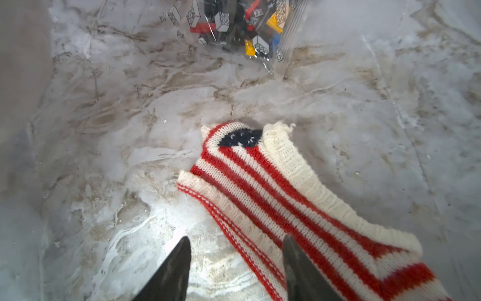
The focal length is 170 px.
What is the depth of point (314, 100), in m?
0.153
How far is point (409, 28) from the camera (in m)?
0.151
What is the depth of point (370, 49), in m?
0.153
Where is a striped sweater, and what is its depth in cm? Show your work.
Location: (273, 182)
Edge pixels: (262, 284), (340, 199)
Size in pixels = √((340 − 262)² + (284 − 199)²) = 115 px
Physical size ≈ 8.4 cm
Depth = focal length × physical size ÷ size in pixels = 170 × 8.4 ÷ 115 = 12.4 cm
